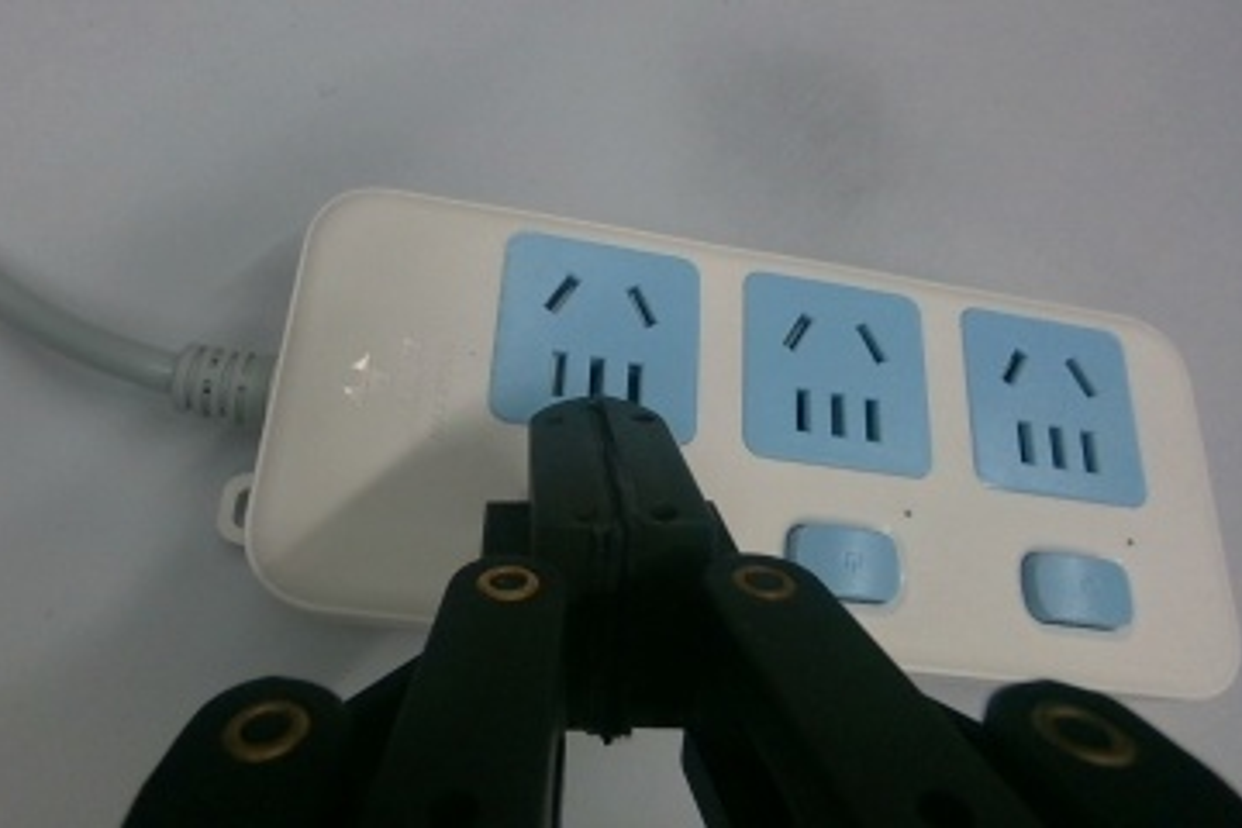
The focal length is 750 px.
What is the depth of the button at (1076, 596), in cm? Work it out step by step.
Real size ≈ 1.2 cm
Opposite edges: (1076, 553), (1076, 626)
Size in pixels = 626 − 553 = 73 px
Depth = focal length × real size ÷ size in pixels = 750 × 1.2 ÷ 73 = 12.3 cm
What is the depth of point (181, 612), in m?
0.130
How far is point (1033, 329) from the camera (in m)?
0.139
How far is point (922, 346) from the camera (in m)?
0.134
